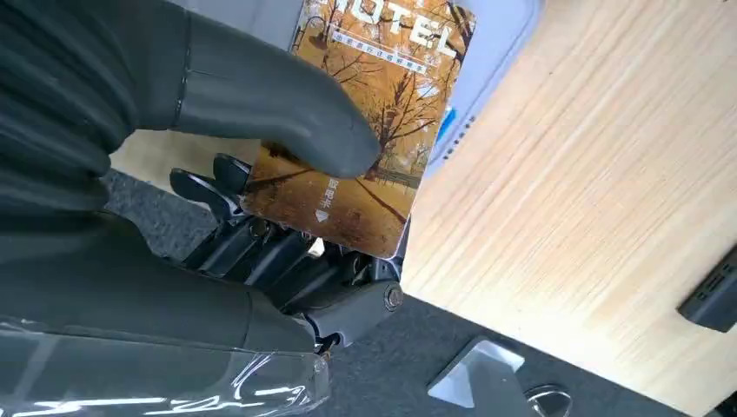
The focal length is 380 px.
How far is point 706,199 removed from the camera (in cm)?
23.7

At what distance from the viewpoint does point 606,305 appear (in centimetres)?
26.9

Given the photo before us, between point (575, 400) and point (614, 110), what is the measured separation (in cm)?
194.9

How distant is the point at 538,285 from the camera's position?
248 mm

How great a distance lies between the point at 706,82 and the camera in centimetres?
19.9

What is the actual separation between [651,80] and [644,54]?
0.052 ft

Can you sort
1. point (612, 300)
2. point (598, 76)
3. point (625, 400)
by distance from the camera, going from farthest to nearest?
1. point (625, 400)
2. point (612, 300)
3. point (598, 76)

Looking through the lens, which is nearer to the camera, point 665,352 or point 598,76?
point 598,76

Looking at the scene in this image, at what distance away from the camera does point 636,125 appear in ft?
0.675

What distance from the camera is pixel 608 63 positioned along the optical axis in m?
0.187

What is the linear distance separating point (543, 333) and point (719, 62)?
0.191m

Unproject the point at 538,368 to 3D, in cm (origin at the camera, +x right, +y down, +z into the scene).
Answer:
(69.8, 65.0, 153.9)

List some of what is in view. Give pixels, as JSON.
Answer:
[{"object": "card", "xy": [408, 113]}]

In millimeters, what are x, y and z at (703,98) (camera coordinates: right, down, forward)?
(183, -62, 204)

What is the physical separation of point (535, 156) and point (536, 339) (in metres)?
0.143

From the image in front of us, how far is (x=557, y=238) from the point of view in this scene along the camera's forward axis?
23.4 cm

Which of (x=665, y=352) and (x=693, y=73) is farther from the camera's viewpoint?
(x=665, y=352)

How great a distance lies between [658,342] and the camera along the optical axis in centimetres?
30.2
